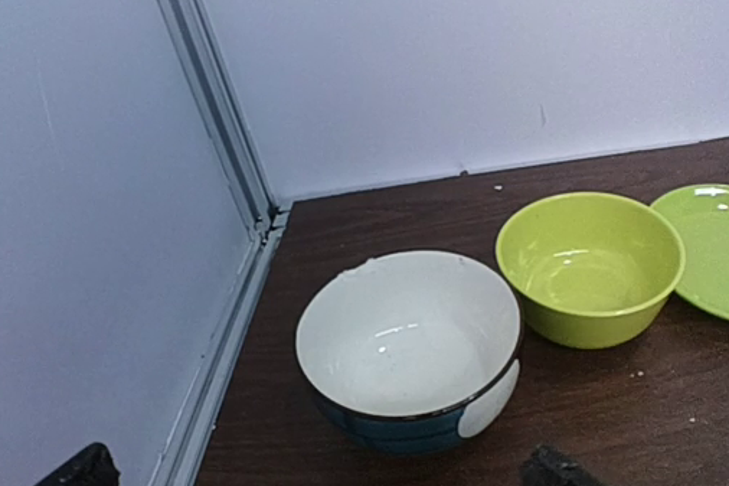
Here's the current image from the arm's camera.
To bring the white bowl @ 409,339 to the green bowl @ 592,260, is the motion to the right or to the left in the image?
Right
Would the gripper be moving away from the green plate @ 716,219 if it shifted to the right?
No
